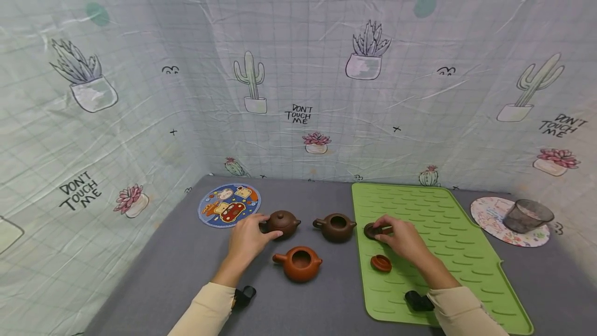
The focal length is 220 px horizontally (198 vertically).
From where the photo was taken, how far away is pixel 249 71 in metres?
0.520

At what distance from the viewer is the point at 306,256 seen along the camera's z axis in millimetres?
513

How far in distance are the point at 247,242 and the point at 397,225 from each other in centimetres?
32.3

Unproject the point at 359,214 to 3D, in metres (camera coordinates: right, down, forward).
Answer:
(0.164, 0.139, 0.617)

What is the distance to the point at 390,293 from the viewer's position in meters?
0.452

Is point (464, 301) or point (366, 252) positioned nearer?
point (464, 301)

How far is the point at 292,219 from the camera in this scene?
1.804ft

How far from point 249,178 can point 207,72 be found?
392mm

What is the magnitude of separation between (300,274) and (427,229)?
363 mm

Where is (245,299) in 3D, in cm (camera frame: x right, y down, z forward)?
(-10.7, 27.6, 42.1)

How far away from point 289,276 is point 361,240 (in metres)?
0.201

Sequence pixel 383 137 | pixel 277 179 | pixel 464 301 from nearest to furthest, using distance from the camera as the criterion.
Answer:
1. pixel 464 301
2. pixel 383 137
3. pixel 277 179

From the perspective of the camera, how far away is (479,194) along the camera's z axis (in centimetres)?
68.6

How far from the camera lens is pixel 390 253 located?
1.707ft

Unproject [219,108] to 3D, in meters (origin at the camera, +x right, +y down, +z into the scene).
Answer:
(-0.217, -0.181, 0.585)

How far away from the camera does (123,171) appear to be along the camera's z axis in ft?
1.514

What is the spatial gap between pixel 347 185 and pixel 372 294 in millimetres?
377

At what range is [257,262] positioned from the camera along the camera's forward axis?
505 mm

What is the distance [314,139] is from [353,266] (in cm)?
38.0

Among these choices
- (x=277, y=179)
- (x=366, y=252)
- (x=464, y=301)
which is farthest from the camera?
(x=277, y=179)

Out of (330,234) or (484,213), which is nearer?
(330,234)

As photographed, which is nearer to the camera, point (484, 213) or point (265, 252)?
point (265, 252)

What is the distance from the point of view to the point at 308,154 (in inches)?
26.79
